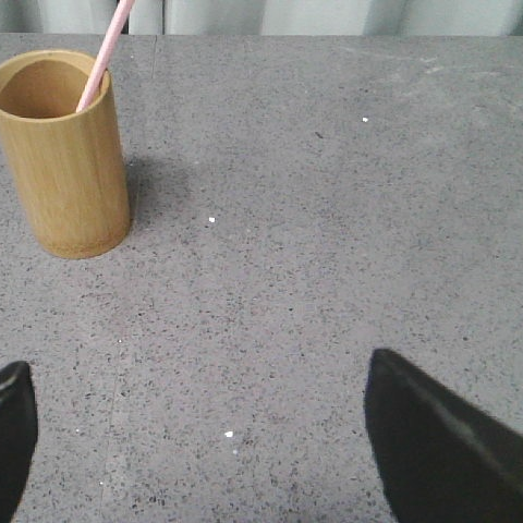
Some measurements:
**Question:** If the hand keeps moving straight where it points, how far until the fingertips are level with the yellow-brown bamboo holder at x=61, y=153?
**Answer:** 22.7 centimeters

**Question:** If the hand keeps moving straight where it points, how far until the fingertips are level with the pale pink chopstick?
**Answer:** 25.8 centimeters

**Question:** Gripper-frame vertical error to the yellow-brown bamboo holder?
**Answer:** up by 1.1 centimeters

**Question:** Find the left/right offset of the yellow-brown bamboo holder relative to the tips of the gripper.
**Answer:** left by 8.7 centimeters

**Question:** What is the lateral distance, with direction, from the gripper tips to the pale pink chopstick?
**Answer:** left by 6.3 centimeters

